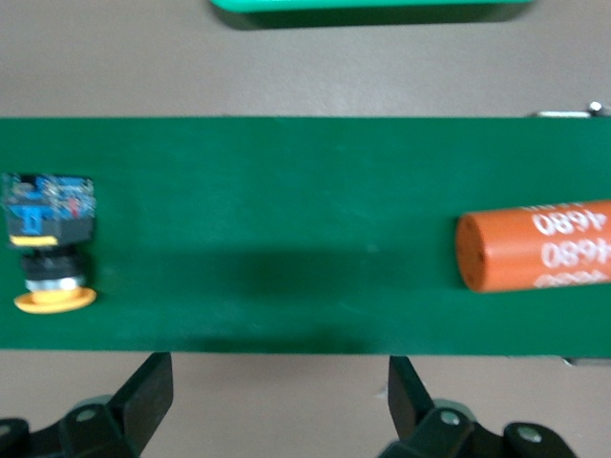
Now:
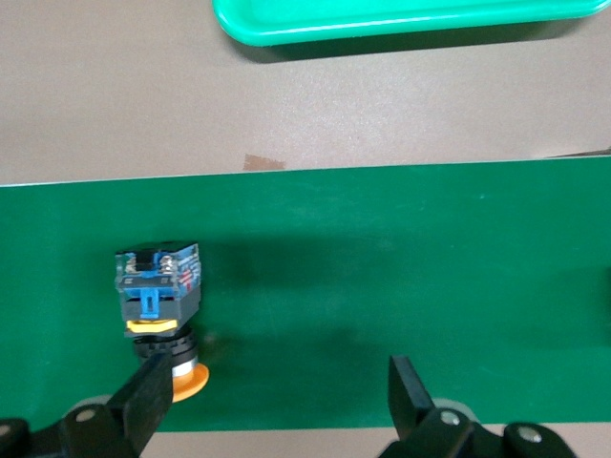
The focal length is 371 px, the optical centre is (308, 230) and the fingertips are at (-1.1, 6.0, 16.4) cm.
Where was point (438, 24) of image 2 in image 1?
[400, 0]
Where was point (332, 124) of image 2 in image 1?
[302, 89]
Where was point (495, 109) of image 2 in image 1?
[450, 82]
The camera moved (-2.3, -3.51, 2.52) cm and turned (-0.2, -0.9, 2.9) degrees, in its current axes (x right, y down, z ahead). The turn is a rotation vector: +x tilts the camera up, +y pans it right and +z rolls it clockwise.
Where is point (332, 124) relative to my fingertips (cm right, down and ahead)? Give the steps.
In image 1: (302, 89)
Lens distortion: small
With the camera's turn undone = (302, 89) rotated by (0.2, 0.9, -2.9) degrees = (301, 88)
Disparity in y = 88 - 124 = -36 px
Pixels from centre = 88 - 230 = -142 px
Depth = (focal length * move down - pixels from centre * move ahead) / disparity = (371 * (-3.51) - (-142) * 2.52) / (-36) = (-1302.21 - (-357.84)) / (-36) = -944.37 / (-36) = 26.2 cm
Right of the camera = (x - centre x) * depth / focal length = (332 - 308) * 26.2 / 371 = 1.7 cm
Down from the camera = (y - centre y) * depth / focal length = (124 - 230) * 26.2 / 371 = -7.5 cm
From the fingertips = (right, down, depth) - fingertips = (1.7, -7.5, 26.2) - (-1.1, 6.0, 16.4) = (2.8, -13.5, 9.8) cm
Between the fingers? no
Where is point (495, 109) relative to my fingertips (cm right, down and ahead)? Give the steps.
In image 1: (450, 82)
Lens distortion: small
With the camera's turn undone = (450, 82) rotated by (0.2, 0.9, -2.9) degrees = (449, 72)
Disparity in x = 449 - 495 = -46 px
Pixels from centre = 449 - 308 = 141 px
Depth = (focal length * move right - pixels from centre * move ahead) / disparity = (371 * (-2.3) - 141 * 2.52) / (-46) = (-853.3 - 355.32) / (-46) = -1208.62 / (-46) = 26.3 cm
Right of the camera ~ 13.5 cm
Down from the camera ~ -8.7 cm
From the fingertips = (right, down, depth) - fingertips = (13.5, -8.7, 26.3) - (-1.1, 6.0, 16.4) = (14.6, -14.7, 9.9) cm
Between the fingers? no
